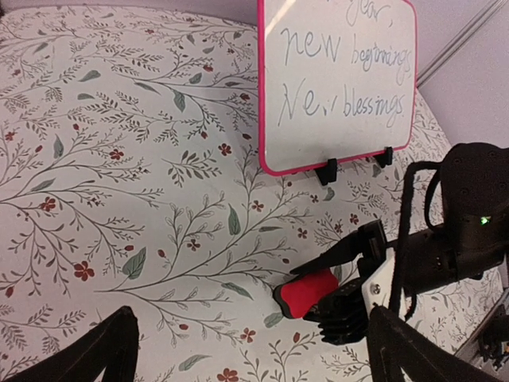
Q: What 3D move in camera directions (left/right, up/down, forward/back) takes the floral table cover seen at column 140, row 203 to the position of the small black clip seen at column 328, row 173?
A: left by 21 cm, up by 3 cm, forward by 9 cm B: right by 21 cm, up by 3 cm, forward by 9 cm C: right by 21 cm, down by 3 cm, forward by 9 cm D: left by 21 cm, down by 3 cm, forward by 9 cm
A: B
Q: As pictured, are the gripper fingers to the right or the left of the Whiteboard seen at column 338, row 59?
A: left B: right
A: A
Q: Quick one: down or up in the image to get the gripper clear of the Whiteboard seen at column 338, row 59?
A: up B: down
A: B
